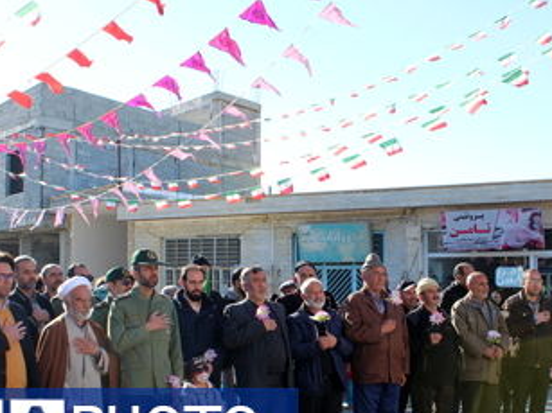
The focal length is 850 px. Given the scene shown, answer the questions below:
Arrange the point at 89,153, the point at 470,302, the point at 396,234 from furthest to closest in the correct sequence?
the point at 89,153, the point at 396,234, the point at 470,302

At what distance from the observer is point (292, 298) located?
834 cm

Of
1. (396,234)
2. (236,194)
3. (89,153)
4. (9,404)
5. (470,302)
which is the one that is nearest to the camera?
(9,404)

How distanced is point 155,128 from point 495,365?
970 inches

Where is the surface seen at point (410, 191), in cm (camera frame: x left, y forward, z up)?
(-315, 1982, 36)

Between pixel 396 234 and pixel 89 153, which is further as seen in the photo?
pixel 89 153

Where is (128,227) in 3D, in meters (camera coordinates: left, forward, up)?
(4.20, 24.74, -0.61)

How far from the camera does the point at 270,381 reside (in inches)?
292

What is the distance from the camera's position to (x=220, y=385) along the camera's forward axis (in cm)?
800

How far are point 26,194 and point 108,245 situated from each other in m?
4.96

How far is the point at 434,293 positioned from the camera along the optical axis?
8.30 m

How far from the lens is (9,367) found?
19.3 feet

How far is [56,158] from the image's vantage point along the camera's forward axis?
29012mm

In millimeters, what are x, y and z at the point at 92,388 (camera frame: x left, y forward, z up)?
(1350, 6317, -1348)

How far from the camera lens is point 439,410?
815cm

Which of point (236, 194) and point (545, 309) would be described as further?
point (236, 194)

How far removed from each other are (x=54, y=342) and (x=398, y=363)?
10.6 feet

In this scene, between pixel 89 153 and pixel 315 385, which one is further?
pixel 89 153

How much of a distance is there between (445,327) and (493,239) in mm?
11195

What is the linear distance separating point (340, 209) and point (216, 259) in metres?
4.26

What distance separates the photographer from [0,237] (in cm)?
2907

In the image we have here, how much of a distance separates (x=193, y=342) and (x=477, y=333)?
2846mm

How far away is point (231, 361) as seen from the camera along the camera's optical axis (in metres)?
7.67
